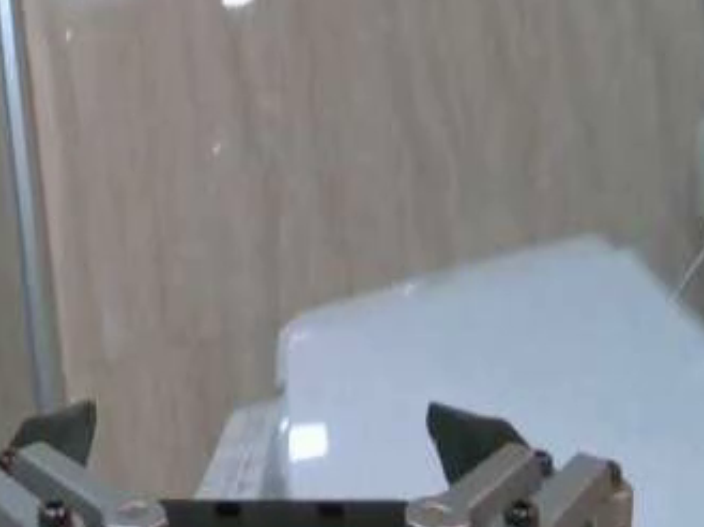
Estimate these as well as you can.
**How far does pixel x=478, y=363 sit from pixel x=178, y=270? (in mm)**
591

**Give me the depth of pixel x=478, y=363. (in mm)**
679

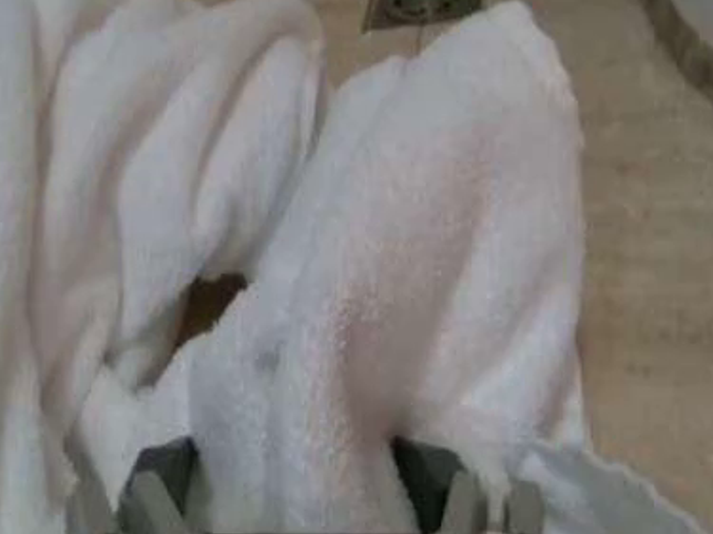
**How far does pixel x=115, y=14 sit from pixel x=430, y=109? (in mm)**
196

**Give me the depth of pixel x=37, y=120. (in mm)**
274

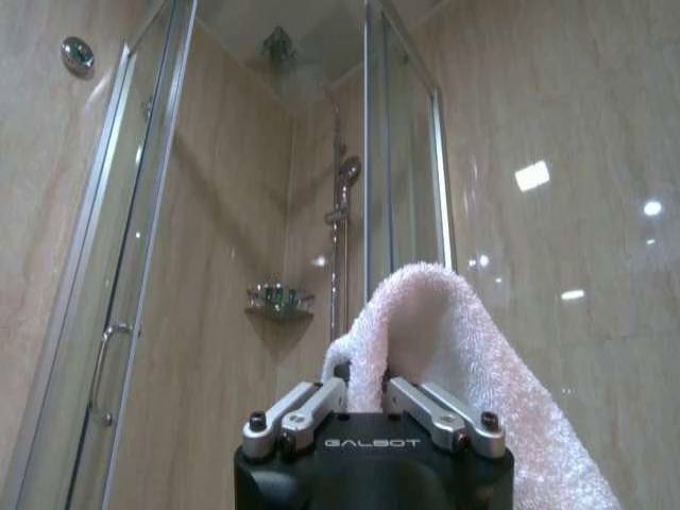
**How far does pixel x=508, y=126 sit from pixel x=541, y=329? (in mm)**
551

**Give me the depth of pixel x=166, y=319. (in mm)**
1265

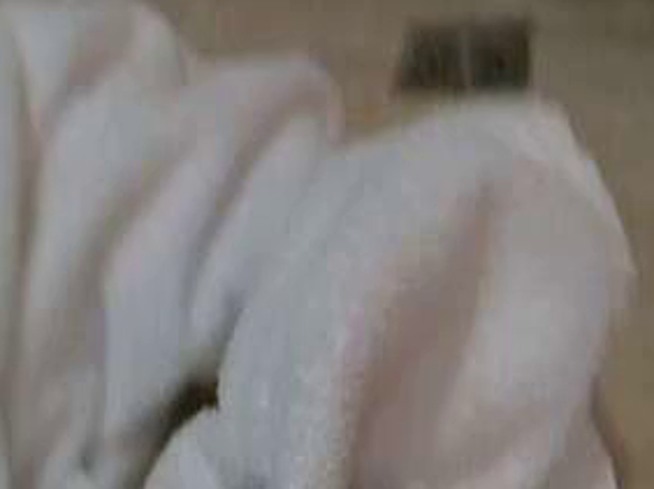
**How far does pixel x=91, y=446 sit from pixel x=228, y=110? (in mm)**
138

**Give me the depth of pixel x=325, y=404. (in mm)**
189

